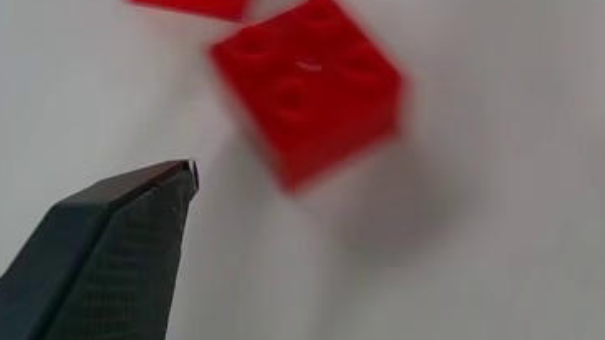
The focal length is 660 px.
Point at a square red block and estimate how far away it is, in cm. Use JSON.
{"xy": [319, 92], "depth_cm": 14.0}
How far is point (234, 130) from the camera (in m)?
0.158
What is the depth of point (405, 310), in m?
0.137
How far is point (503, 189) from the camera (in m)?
0.151
